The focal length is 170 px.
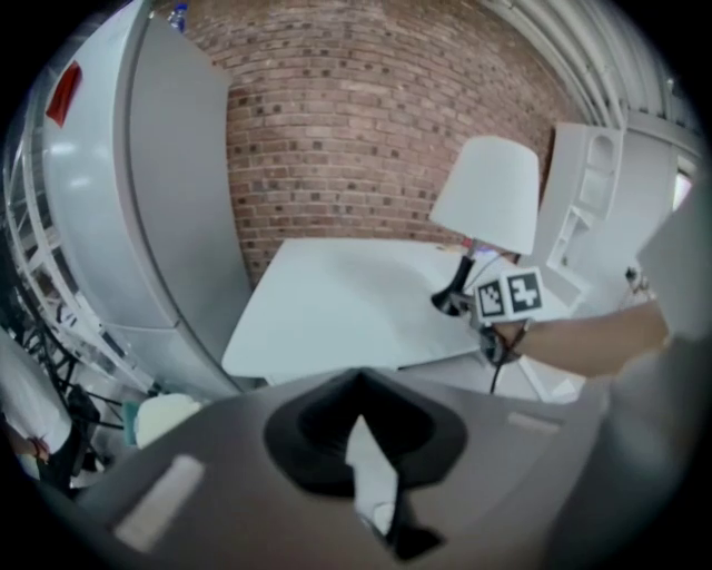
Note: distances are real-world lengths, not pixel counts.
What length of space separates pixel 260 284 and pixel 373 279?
0.307 meters

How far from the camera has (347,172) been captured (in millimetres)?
697

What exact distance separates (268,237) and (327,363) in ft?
2.587

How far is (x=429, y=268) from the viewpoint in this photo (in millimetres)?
573

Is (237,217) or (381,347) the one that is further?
(237,217)

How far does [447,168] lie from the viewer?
73.6 cm

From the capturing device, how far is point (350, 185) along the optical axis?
2.417 feet

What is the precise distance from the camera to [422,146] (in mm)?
662

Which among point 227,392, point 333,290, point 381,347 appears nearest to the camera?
point 381,347

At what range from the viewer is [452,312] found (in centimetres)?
37.4

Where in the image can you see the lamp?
(490, 195)

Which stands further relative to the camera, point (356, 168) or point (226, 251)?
point (356, 168)

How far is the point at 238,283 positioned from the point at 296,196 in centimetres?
51.7

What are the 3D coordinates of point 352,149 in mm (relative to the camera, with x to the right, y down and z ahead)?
(-23, -619, 642)

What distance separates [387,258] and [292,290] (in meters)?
0.354

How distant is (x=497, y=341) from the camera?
23.1 centimetres

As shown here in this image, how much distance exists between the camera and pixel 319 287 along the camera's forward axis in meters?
0.421

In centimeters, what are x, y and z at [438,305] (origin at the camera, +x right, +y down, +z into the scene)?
(20.4, 5.1, 39.2)
